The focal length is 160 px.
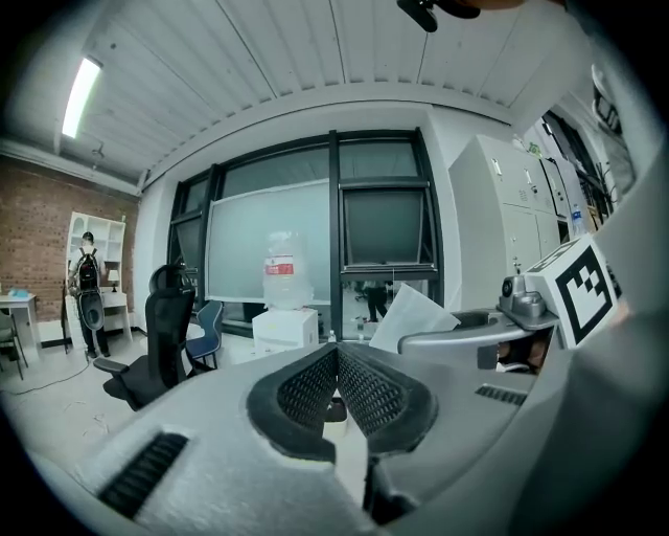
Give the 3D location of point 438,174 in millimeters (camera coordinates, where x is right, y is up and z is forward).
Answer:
(920, 809, 1127)

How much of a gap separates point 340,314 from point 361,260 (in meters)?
0.552

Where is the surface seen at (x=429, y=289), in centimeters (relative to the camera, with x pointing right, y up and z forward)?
(92.8, -23.0, 139.8)

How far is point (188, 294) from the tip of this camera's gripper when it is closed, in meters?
1.176

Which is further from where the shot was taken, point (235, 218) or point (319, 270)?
point (235, 218)

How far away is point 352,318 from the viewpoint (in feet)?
4.781

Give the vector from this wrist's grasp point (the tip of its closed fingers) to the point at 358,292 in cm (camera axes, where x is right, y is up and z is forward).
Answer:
(21.4, -19.5, 133.1)

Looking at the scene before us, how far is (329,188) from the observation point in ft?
4.522

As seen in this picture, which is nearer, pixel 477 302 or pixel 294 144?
pixel 477 302

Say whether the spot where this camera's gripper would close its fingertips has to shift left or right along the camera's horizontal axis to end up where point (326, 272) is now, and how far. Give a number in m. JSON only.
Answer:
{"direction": "left", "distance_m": 0.076}

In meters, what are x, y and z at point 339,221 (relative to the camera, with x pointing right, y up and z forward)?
(0.045, 0.394, 1.361)

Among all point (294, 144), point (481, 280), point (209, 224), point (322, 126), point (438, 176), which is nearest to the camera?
point (481, 280)

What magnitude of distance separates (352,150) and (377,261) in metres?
1.256

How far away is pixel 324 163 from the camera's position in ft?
5.051

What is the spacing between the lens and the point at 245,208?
1634 mm

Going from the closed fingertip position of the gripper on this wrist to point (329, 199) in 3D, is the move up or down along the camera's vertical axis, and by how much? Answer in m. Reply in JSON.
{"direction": "up", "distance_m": 0.661}

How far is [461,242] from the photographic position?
0.930m

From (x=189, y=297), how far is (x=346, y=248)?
1304 mm

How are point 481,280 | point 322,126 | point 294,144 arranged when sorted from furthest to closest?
point 294,144 > point 322,126 > point 481,280

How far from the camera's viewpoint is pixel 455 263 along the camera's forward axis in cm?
101.1

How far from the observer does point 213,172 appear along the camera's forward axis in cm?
167.7

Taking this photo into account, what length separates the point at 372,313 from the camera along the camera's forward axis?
144.4 centimetres

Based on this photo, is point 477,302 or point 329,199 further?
point 329,199

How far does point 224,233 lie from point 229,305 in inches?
34.43

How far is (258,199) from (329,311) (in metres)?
1.446

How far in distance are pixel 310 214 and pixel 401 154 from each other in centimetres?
120.3

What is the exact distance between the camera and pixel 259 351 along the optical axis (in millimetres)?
779
